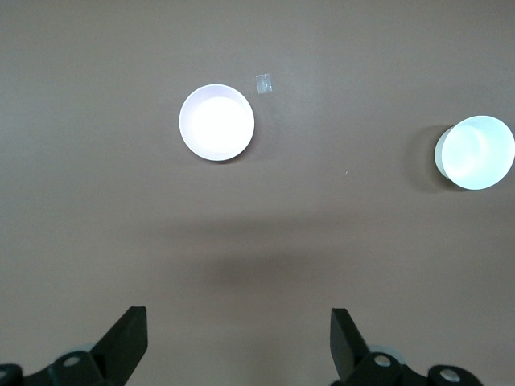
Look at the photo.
the pink bowl at (216, 122) width across (cm): 13
the white bowl at (474, 153) ↔ the pink bowl at (216, 122) distance (cm): 45
